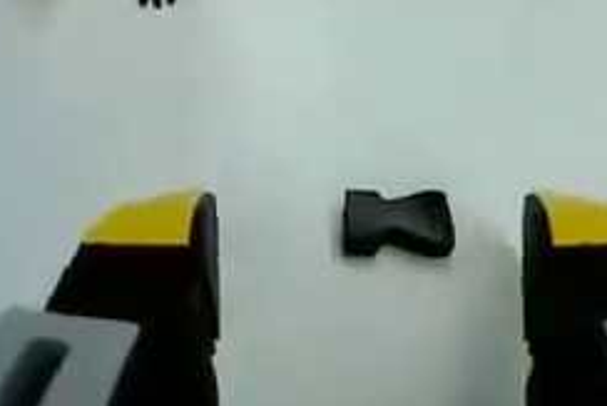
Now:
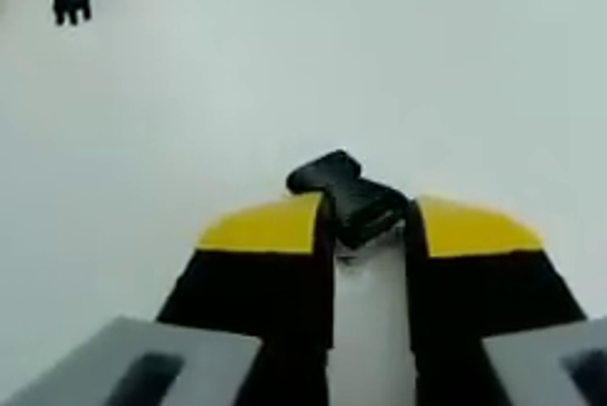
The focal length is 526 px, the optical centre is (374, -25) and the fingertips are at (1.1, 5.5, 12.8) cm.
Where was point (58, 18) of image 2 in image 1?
out of view
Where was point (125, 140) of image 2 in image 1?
[192, 133]
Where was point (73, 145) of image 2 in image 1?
[137, 131]
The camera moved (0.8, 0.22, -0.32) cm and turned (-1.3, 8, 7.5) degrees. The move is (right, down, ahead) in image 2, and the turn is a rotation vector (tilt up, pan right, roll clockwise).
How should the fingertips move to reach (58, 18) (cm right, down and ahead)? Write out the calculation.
In image 1: out of view, so can't triangulate
Depth by eye ≈ 22.1 cm
Right of the camera ≈ -15.3 cm
Down from the camera ≈ 2.1 cm
Offset = (right, down, depth) - fingertips = (-15.3, 2.1, 22.1) - (1.1, 5.5, 12.8) = (-16.4, -3.4, 9.3) cm
Between the fingers? no
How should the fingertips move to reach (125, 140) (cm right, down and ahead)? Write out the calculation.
In image 1: (192, 133)
Lens distortion: too large to triangulate
Depth by eye ≈ 15.3 cm
Right of the camera ≈ -8.2 cm
Down from the camera ≈ 5.5 cm
Offset = (right, down, depth) - fingertips = (-8.2, 5.5, 15.3) - (1.1, 5.5, 12.8) = (-9.3, 0.0, 2.5) cm
Between the fingers? no
